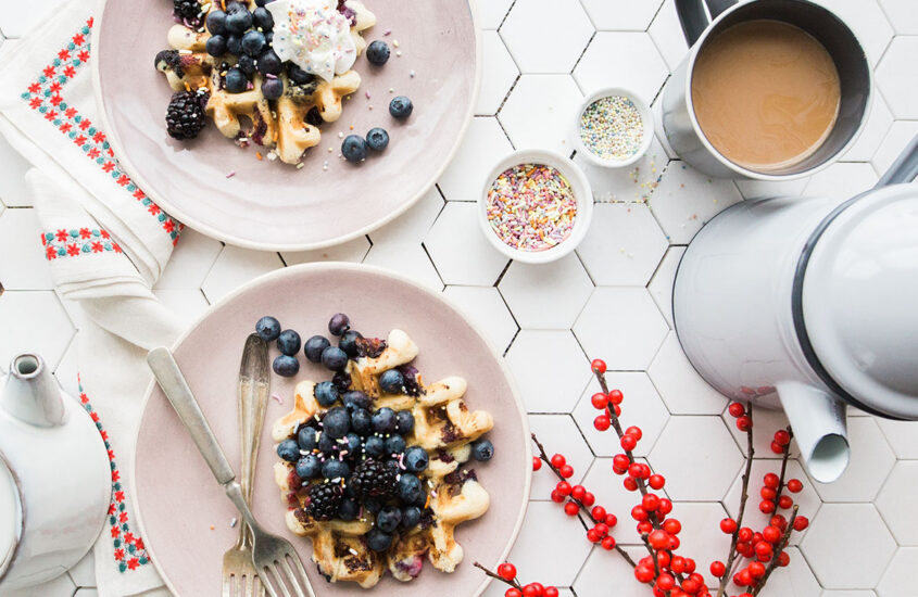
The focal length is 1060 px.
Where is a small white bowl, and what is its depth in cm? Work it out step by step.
Location: (578, 197)
Opposite edges: (525, 262), (556, 153)
Size in the image = sqrt((556 - 525)^2 + (262 - 153)^2) = 113 px
Physical size: about 6.8 cm
Depth = focal length * physical size / size in the image = 1060 * 6.8 / 113 = 63.8 cm
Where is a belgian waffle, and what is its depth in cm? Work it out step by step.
Location: (439, 475)
Opposite edges: (363, 586), (415, 345)
Size in the image = sqrt((415 - 363)^2 + (586 - 345)^2) = 247 px
Physical size: about 14.2 cm
Depth = focal length * physical size / size in the image = 1060 * 14.2 / 247 = 60.9 cm
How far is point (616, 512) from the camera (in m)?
0.66
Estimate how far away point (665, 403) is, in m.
0.66
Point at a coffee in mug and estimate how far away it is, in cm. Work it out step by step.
Location: (765, 93)
Opposite edges: (725, 29), (804, 159)
Size in the image = sqrt((804 - 725)^2 + (159 - 29)^2) = 152 px
Physical size: about 8.6 cm
Depth = focal length * physical size / size in the image = 1060 * 8.6 / 152 = 60.0 cm
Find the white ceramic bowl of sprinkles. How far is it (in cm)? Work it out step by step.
Location: (536, 205)
Opposite edges: (498, 250), (573, 162)
Size in the image = sqrt((573 - 498)^2 + (250 - 162)^2) = 116 px
Physical size: about 7.0 cm
Depth = focal length * physical size / size in the image = 1060 * 7.0 / 116 = 64.0 cm
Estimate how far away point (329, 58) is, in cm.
61.6
